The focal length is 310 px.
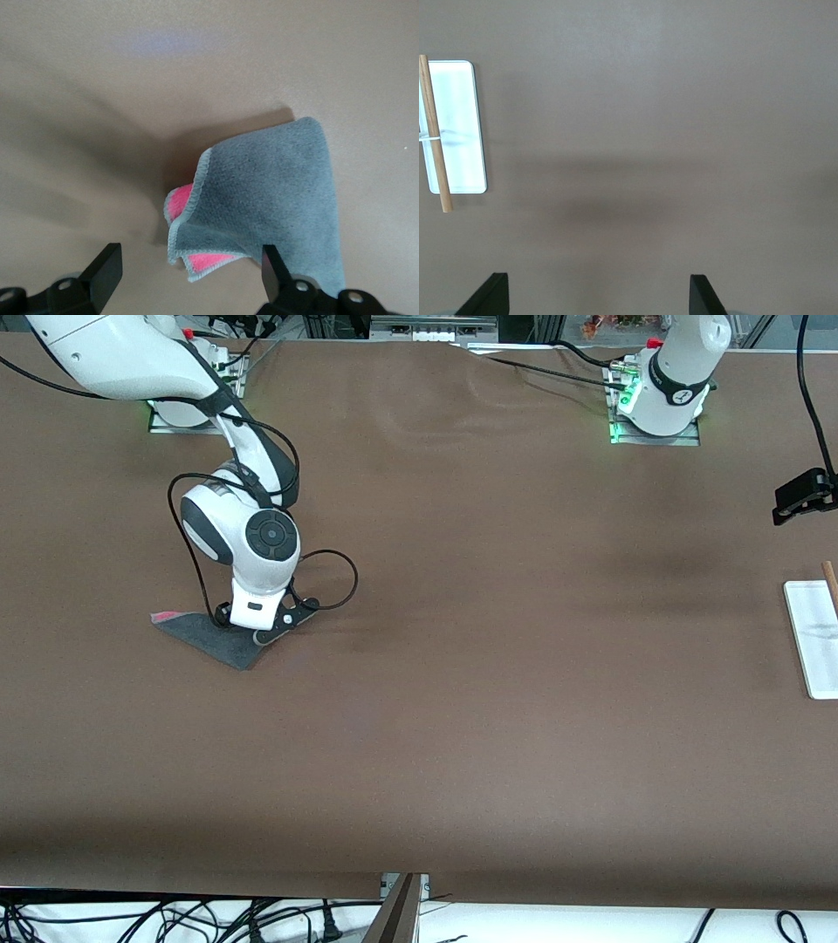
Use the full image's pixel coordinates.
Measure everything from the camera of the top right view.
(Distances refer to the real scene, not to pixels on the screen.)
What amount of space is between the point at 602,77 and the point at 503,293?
0.44 meters

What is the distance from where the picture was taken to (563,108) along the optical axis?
1.784 feet

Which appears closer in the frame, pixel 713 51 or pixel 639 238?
pixel 713 51

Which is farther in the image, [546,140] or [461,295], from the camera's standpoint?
[461,295]

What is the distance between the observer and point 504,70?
526 mm

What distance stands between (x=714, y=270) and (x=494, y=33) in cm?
60.9

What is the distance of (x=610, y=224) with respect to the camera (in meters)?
0.60

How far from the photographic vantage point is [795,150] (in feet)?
1.88

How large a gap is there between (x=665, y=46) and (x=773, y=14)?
0.18m

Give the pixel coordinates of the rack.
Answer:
(440, 129)

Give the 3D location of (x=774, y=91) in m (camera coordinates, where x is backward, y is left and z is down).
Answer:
(-0.548, -0.257, -0.116)

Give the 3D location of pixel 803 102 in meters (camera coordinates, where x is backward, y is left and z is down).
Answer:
(-0.553, -0.312, -0.099)

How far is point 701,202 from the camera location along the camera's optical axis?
0.59 metres

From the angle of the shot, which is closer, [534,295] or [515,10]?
[515,10]

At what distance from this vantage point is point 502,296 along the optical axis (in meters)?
0.14

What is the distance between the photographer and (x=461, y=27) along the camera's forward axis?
50.7cm

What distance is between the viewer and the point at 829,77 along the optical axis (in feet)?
1.79

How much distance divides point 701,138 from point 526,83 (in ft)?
1.07
